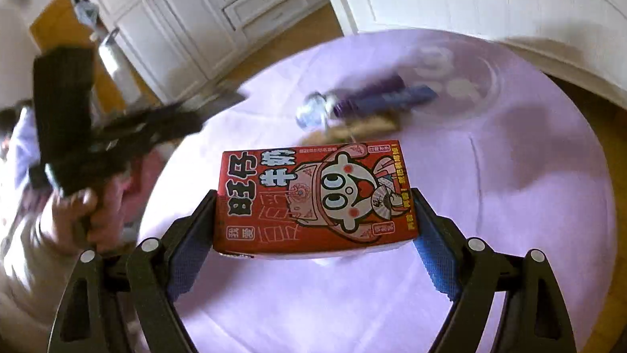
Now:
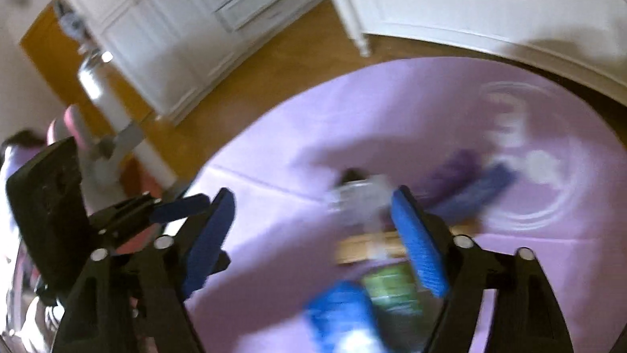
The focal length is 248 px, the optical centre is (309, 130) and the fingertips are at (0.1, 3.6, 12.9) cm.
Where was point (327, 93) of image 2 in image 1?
[307, 56]
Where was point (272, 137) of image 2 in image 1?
[263, 85]
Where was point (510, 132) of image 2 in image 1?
[437, 68]
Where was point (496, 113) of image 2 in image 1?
[427, 57]
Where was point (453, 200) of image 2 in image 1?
[379, 98]
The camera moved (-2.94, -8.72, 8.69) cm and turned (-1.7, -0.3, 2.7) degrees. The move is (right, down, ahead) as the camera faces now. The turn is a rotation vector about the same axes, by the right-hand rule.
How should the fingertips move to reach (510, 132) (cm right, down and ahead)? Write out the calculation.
In image 1: (437, 68)
Lens distortion: too large to triangulate
Depth ≈ 16.3 cm
Right of the camera ≈ 17.5 cm
Down from the camera ≈ 0.2 cm
Offset = (right, down, depth) − fingertips = (17.5, 0.2, 16.3) − (0.1, 3.6, 12.9) = (17.4, -3.4, 3.4) cm
Between the fingers? no
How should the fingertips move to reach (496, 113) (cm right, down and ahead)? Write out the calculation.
In image 1: (427, 57)
Lens distortion: too large to triangulate
Depth ≈ 18.2 cm
Right of the camera ≈ 17.4 cm
Down from the camera ≈ -1.6 cm
Offset = (right, down, depth) − fingertips = (17.4, -1.6, 18.2) − (0.1, 3.6, 12.9) = (17.3, -5.2, 5.3) cm
Between the fingers? no
